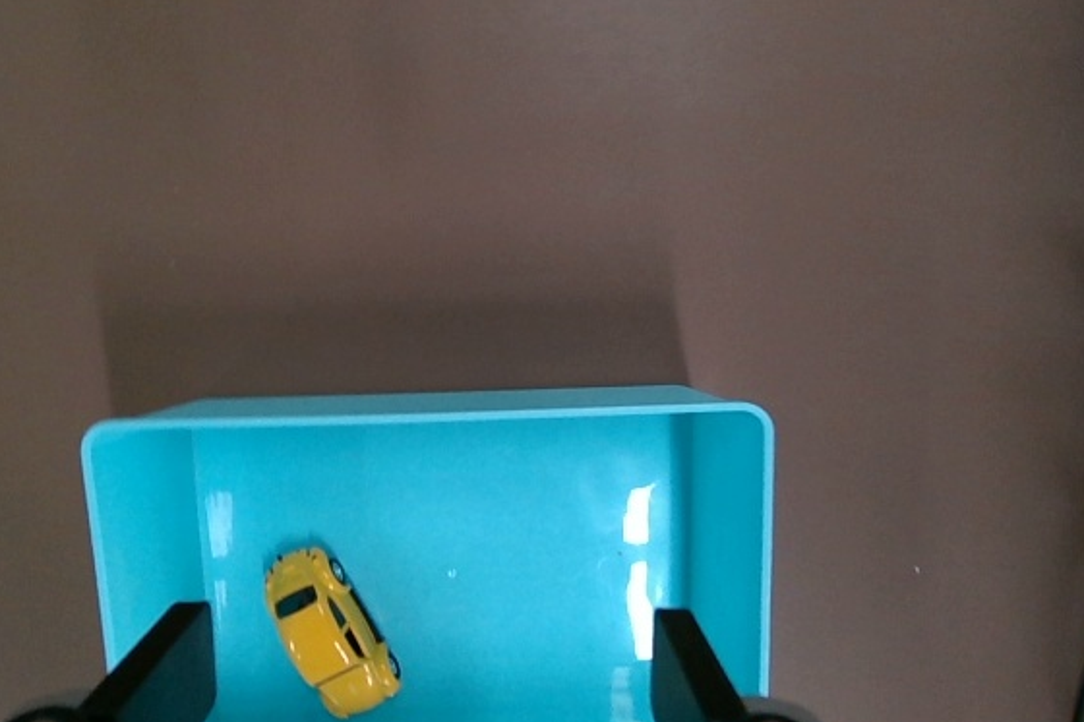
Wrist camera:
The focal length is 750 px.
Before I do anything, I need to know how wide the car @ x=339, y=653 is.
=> About 5cm.
